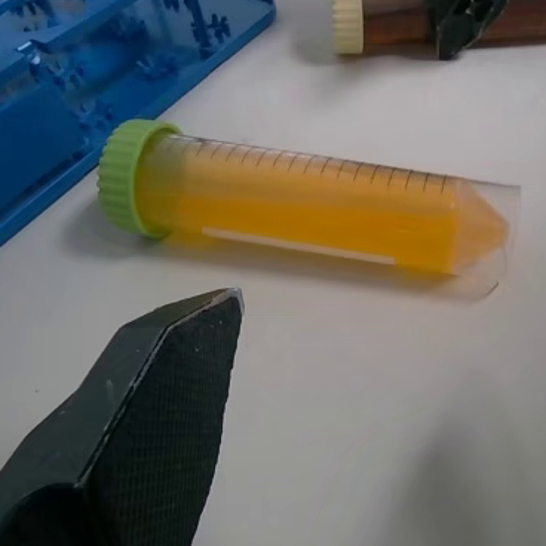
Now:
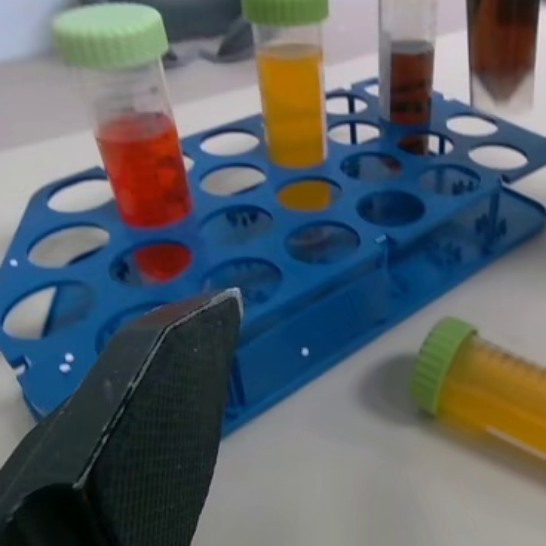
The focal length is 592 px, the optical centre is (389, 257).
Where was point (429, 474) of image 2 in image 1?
[153, 299]
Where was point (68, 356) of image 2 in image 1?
out of view
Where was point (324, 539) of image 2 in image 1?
[28, 402]
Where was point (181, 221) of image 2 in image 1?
out of view
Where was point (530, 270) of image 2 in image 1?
[260, 65]
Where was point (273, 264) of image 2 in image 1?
out of view
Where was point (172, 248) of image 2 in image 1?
out of view
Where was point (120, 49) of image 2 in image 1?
out of view
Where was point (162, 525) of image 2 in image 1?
on the gripper
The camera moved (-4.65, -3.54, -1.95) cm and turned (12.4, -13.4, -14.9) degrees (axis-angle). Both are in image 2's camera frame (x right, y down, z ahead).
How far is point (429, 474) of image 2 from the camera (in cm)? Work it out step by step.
In image 1: (153, 299)
Lens distortion: small
Without the rotation = (153, 299) rotated by (-12.4, 13.4, 14.9) degrees = (278, 380)
Parallax in x = 278 - 429 = -151 px
Pixels from centre = 278 - 389 = -111 px
Depth = (focal length * move right - pixels from centre * move ahead) / parallax = (592 * (-4.65) - (-111) * (-1.95)) / (-151) = (-2752.8 - 216.45) / (-151) = -2969.25 / (-151) = 19.7 cm
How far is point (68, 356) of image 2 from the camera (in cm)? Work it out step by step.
In image 1: out of view, so can't triangulate
Depth: about 17.3 cm
